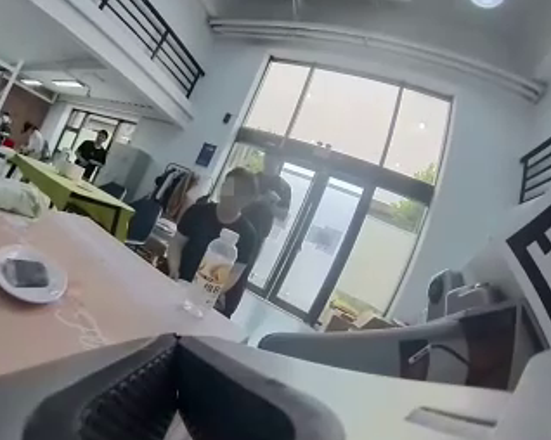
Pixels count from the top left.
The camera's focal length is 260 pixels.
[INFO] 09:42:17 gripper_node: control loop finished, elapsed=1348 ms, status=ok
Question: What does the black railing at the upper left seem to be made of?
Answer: Painted metal

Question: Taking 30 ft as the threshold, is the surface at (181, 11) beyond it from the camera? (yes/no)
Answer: No

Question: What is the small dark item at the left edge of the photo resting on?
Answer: It is resting on a round white plate.

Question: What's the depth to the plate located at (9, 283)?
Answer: Approx. 0.7 ft

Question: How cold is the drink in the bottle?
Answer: I can't tell how cold the drink is from a photo.

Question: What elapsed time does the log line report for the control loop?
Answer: The log line reports an elapsed time of 1348 ms.

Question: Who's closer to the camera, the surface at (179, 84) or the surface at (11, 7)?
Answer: The surface at (11, 7)

